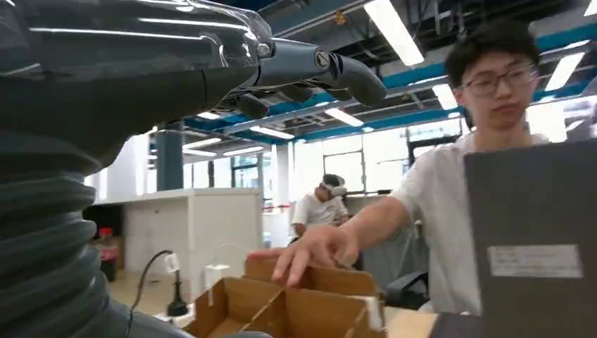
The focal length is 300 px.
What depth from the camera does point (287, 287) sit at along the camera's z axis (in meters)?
0.309

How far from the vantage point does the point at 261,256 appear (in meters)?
0.407

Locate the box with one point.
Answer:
(295, 309)

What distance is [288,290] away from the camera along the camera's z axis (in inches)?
12.06
